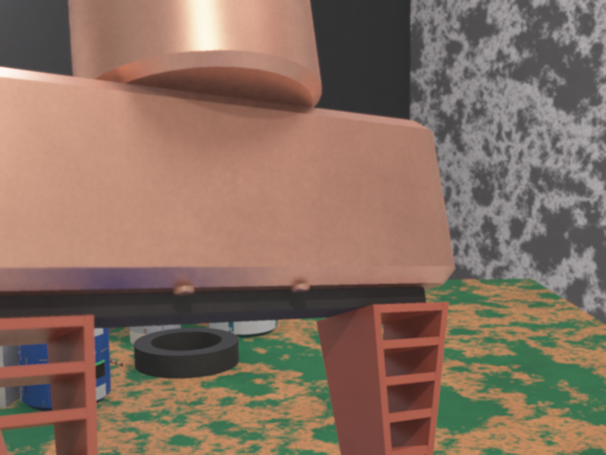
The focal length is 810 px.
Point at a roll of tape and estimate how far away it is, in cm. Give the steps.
Location: (186, 360)
Opposite edges: (134, 353), (238, 353)
Size in pixels = 238 - 134 = 104 px
Actual size ≈ 10.7 cm
Distance = focal length * actual size / size in pixels = 810 * 10.7 / 104 = 83.3 cm
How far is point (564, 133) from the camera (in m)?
3.682
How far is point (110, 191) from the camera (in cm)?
18.8
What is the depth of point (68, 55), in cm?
361.8
